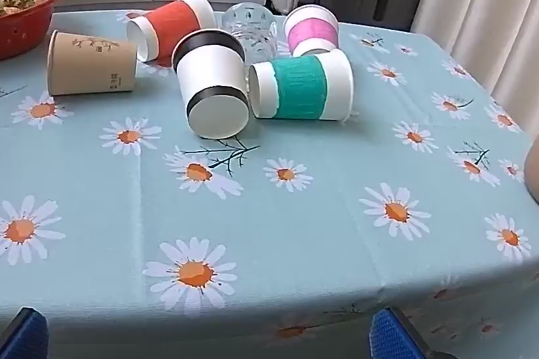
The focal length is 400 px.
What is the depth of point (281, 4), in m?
1.552
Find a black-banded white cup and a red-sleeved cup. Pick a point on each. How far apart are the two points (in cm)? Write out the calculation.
Black-banded white cup: at (208, 57), depth ~ 35.2 cm
Red-sleeved cup: at (157, 30), depth ~ 42.5 cm
Gap across the image ~ 8.5 cm
Depth gap = 42.5 - 35.2 = 7.3 cm
Total distance = sqrt(gap across the image**2 + depth gap**2) = sqrt(8.5**2 + 7.3**2) = 11.2 cm
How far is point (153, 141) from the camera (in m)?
0.357
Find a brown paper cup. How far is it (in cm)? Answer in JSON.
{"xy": [81, 62], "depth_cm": 35.9}
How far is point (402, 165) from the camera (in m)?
0.372
